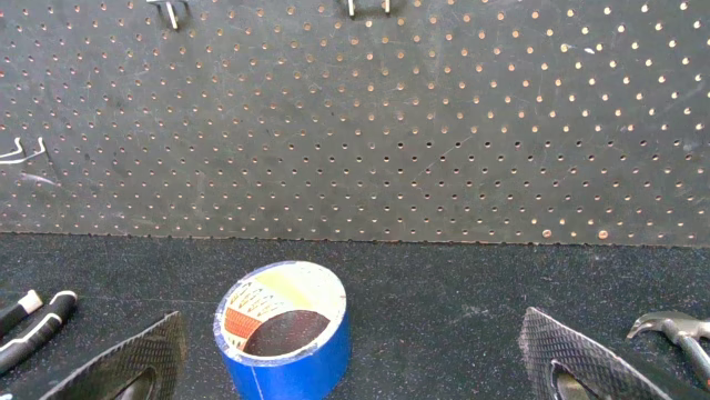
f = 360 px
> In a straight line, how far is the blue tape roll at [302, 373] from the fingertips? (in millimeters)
Distance is 129 mm.
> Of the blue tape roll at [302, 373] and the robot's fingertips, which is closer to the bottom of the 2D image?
The blue tape roll at [302, 373] is closer to the bottom edge than the robot's fingertips.
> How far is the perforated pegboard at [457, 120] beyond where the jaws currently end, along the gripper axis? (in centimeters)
Still 24 cm.
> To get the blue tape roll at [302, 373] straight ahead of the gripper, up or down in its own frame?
Shift down.
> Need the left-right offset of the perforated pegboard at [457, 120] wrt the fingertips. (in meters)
For the perforated pegboard at [457, 120]: 0.09 m right.
